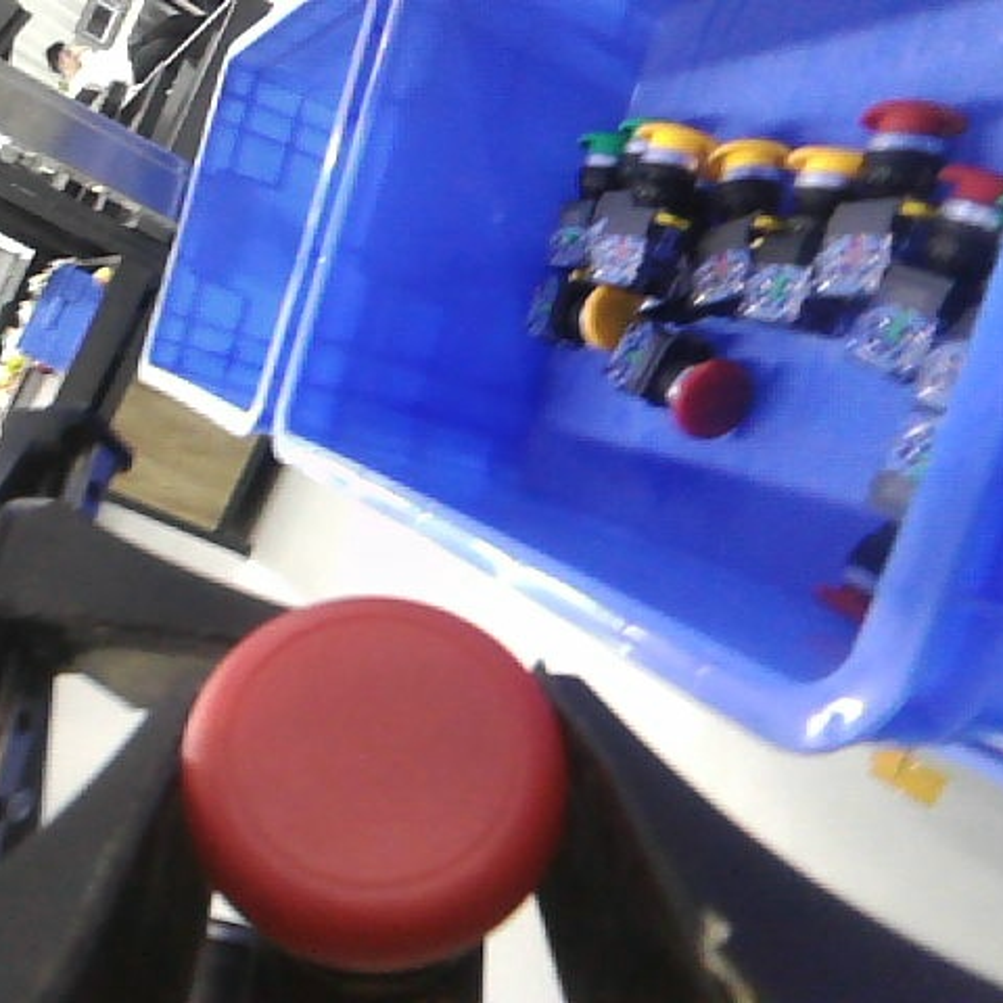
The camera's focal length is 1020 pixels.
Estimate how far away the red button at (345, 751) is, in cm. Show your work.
True span: about 3.3 cm
Endpoints: (240, 646), (507, 914)
Span in the image = sqrt((507 - 240)^2 + (914 - 646)^2) = 378 px
Depth = focal length * true span / span in the image = 1020 * 3.3 / 378 = 8.9 cm
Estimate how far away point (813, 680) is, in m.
0.222
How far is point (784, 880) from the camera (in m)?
0.075
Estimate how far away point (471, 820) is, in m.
0.088
